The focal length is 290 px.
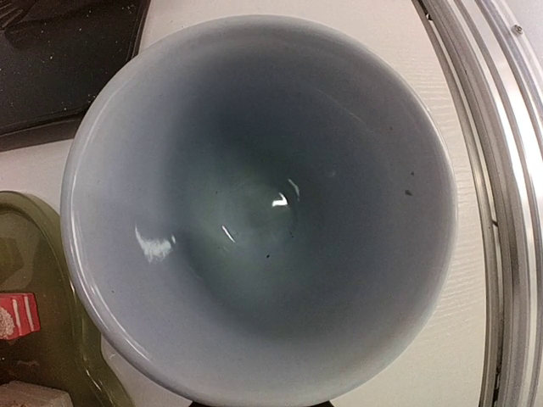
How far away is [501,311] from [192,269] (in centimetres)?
20.2

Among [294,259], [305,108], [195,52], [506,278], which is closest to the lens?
[195,52]

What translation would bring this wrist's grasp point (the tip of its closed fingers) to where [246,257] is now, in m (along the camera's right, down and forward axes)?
(-0.007, -0.026, 0.036)

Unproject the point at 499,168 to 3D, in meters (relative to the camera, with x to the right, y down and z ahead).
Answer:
(0.163, -0.021, 0.152)

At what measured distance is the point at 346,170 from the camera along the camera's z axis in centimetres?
8.9

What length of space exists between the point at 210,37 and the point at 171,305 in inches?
2.61

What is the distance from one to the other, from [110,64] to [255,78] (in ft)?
0.543

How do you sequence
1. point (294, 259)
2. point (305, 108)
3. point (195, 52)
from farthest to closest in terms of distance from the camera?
point (294, 259) > point (305, 108) > point (195, 52)

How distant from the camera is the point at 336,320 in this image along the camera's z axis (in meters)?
0.070

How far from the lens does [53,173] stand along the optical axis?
6.52 inches

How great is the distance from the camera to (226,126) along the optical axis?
0.091 metres

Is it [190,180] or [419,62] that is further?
[419,62]

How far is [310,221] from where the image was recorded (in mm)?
119

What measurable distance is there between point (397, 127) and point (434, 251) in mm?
31

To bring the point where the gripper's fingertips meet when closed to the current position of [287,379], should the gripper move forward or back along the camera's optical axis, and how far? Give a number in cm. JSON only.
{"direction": "back", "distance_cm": 4.0}

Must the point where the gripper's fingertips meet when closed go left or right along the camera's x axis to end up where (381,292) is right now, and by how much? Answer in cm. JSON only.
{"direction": "right", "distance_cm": 3.0}

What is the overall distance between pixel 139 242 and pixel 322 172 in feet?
0.213

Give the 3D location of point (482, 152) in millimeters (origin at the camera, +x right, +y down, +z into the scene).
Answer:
(151, -32, 158)

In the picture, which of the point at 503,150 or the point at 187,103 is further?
the point at 503,150

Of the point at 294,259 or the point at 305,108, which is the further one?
the point at 294,259

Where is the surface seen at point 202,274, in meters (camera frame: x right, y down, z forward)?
(-0.021, 0.027, 0.098)

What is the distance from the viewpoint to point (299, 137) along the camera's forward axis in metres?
0.096

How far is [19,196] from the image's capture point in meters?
0.152

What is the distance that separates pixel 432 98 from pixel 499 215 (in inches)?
3.66

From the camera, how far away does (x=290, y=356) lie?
2.39 inches

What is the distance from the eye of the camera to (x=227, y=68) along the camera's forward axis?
0.066m

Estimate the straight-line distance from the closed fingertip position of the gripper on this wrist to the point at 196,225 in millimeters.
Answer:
52
